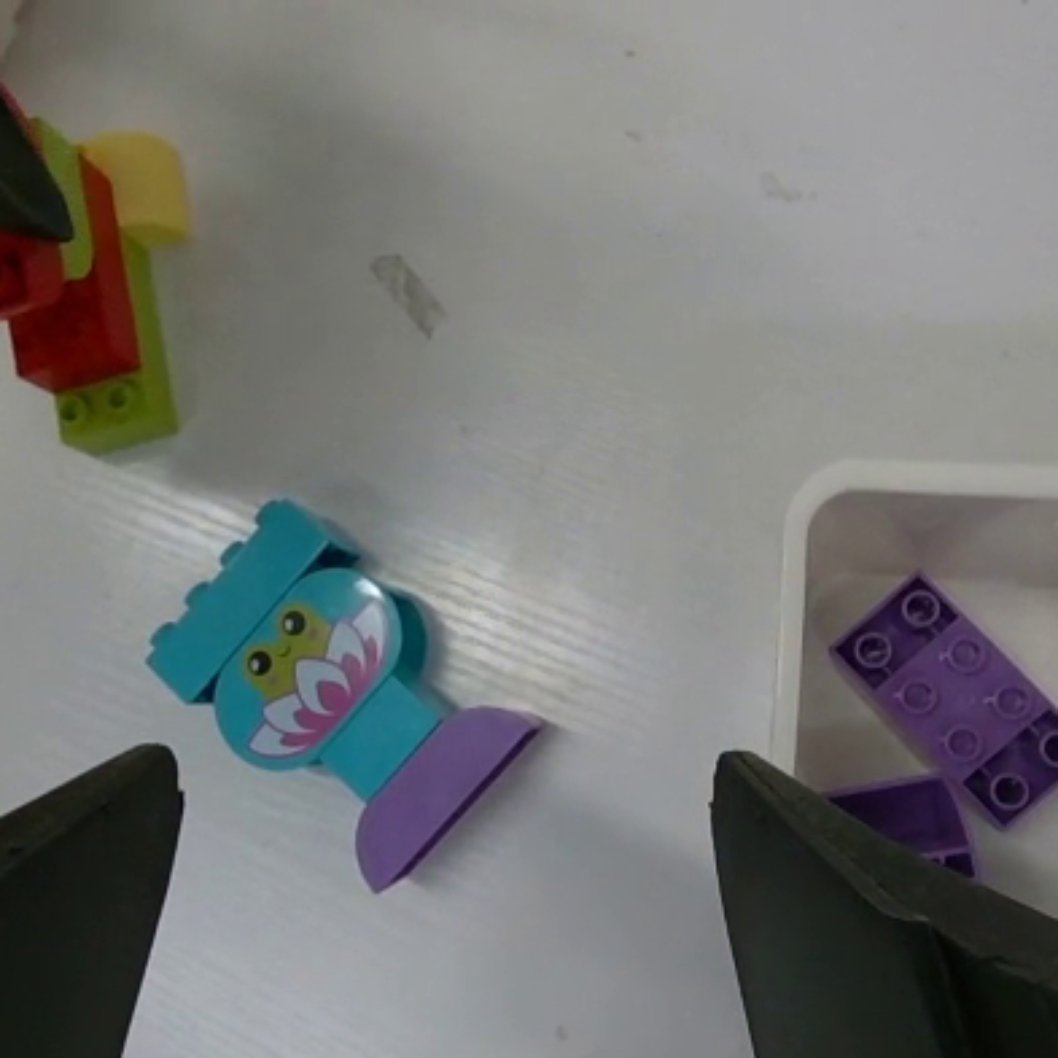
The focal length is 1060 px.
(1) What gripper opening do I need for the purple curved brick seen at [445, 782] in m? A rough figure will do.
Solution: I'd estimate 0.02m.
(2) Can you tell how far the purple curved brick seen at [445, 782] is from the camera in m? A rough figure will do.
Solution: 0.29m or so.
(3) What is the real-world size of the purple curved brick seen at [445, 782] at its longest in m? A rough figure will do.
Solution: 0.06m.
